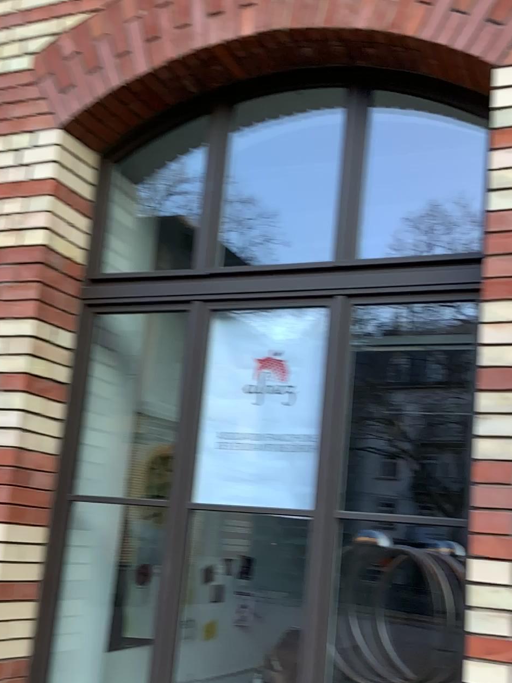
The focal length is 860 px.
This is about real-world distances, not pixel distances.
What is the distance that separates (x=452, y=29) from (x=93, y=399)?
2123mm

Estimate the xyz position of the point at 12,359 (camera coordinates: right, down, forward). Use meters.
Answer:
(-0.94, 0.07, 3.37)

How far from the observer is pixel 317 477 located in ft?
9.68

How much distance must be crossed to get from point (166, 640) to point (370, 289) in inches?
56.5

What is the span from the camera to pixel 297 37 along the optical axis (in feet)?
10.4

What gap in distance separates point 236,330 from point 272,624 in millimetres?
1726

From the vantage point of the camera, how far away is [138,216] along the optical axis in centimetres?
471

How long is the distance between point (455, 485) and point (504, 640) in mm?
456

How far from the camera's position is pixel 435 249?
4479 mm

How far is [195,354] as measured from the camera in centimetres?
332

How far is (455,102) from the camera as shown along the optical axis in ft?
10.3

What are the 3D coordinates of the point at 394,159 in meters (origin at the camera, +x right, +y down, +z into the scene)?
(0.71, -0.92, 4.44)

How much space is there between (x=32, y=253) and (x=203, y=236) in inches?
33.3

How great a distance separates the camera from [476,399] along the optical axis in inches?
100

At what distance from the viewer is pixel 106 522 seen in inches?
154

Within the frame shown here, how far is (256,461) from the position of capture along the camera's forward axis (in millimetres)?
3168

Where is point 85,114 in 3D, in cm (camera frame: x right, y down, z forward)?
(-68, -91, 357)

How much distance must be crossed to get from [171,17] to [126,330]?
1.50 meters

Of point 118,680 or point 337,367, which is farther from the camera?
point 118,680
